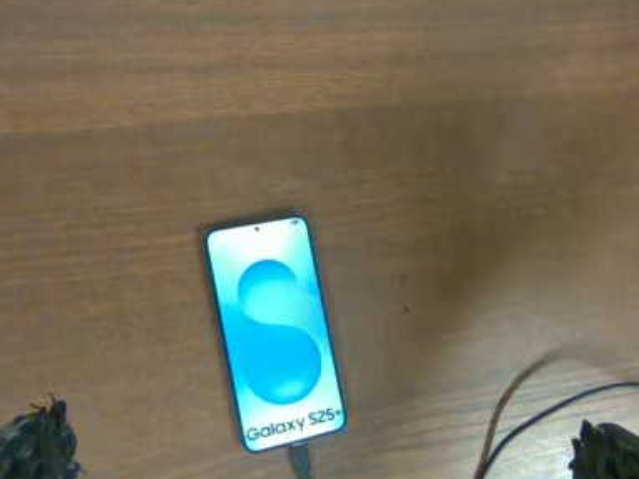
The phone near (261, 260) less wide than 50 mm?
no
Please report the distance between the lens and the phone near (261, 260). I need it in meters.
0.385
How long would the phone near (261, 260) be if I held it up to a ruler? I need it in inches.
6.2
